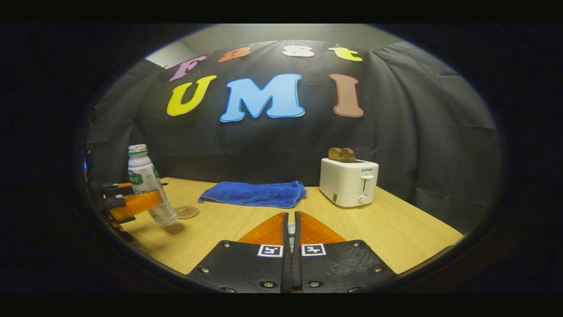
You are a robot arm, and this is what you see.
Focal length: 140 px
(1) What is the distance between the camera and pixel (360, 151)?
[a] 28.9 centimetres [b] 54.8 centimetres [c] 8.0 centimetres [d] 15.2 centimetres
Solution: b
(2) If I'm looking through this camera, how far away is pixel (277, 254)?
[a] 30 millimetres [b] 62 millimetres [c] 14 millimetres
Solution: b
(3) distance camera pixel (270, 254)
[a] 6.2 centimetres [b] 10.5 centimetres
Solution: a
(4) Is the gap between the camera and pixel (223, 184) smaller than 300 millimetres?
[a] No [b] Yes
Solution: a
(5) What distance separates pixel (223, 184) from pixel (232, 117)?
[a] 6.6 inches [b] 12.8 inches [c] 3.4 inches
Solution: b
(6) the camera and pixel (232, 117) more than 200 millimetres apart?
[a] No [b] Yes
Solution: b
